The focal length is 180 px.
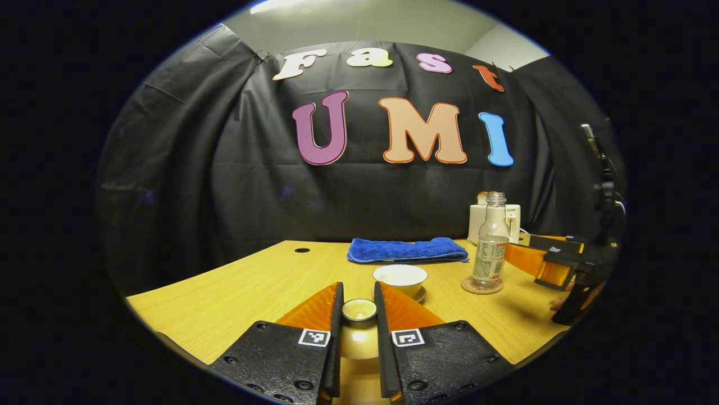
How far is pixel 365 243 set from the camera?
53.2 cm

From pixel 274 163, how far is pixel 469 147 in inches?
31.50

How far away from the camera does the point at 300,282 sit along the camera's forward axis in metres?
0.32

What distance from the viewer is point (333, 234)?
657mm

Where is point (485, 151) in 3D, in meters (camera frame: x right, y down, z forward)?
(0.544, -0.272, 0.599)

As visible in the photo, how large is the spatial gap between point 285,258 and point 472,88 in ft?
3.92

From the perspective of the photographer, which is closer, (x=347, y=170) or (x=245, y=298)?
(x=245, y=298)

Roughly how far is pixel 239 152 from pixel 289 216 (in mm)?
373

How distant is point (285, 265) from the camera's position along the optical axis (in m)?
0.41

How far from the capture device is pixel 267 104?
24.27 inches

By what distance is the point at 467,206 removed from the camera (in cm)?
61.6

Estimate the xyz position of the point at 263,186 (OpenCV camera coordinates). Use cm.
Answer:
(-37.8, -9.4, 63.6)

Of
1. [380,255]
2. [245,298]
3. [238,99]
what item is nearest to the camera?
[245,298]

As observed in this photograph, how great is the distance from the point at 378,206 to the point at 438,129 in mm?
432

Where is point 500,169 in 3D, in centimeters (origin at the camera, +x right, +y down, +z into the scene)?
(62.3, -19.1, 59.0)

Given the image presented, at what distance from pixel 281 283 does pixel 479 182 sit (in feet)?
2.52

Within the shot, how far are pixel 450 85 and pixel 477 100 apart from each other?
15.8 cm

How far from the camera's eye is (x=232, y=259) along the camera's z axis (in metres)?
0.56

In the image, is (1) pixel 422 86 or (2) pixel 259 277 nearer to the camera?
(2) pixel 259 277

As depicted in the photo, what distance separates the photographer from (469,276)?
11.56 inches

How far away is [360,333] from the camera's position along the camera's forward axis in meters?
0.08

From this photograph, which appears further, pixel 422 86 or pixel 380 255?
pixel 422 86

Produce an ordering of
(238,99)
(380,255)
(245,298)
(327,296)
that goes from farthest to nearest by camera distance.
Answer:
(238,99)
(380,255)
(245,298)
(327,296)
